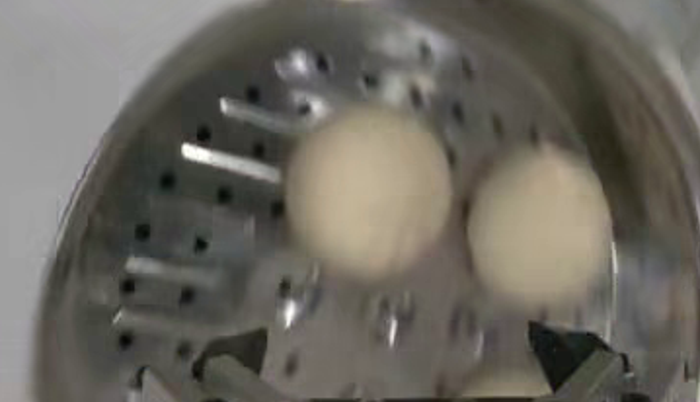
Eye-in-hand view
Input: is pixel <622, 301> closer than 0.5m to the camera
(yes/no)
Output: Yes.
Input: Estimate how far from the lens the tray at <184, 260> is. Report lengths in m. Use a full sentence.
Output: Along the camera's viewing axis, the tray at <184, 260> is 0.278m out.
